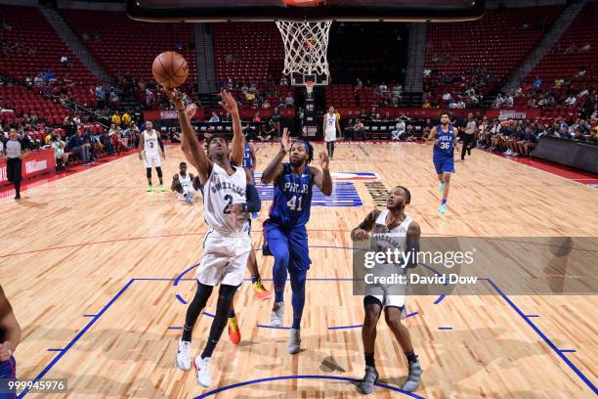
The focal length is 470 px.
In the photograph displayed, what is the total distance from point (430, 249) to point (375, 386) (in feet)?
13.1

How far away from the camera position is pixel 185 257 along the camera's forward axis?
7.13 metres

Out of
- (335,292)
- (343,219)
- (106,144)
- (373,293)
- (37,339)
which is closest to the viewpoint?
(373,293)

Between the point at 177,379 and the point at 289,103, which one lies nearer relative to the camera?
the point at 177,379

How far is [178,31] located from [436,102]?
17.1 metres

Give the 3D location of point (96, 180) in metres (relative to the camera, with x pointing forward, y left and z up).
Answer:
(13.80, 5.89, 0.55)

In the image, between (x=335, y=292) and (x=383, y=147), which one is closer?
(x=335, y=292)

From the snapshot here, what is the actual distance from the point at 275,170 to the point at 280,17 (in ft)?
26.4

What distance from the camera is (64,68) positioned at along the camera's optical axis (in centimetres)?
2608

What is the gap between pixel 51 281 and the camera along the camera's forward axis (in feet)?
20.5

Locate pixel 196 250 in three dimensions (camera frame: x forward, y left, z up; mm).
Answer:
(7449, 1602, -805)

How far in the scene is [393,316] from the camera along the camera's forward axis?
370 centimetres

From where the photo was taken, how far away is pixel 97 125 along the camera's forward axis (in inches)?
797

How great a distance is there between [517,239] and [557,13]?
2765cm

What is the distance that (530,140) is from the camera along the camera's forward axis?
58.5ft

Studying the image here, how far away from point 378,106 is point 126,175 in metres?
15.4

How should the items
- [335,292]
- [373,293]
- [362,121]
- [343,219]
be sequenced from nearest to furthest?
[373,293] → [335,292] → [343,219] → [362,121]

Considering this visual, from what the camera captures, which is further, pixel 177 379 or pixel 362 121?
pixel 362 121

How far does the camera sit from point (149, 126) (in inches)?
434

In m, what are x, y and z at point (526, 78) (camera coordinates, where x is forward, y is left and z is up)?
(26.72, -12.79, 6.79)

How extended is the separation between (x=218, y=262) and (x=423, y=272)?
3612 millimetres

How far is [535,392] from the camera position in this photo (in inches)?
151

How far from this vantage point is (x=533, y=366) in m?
4.23
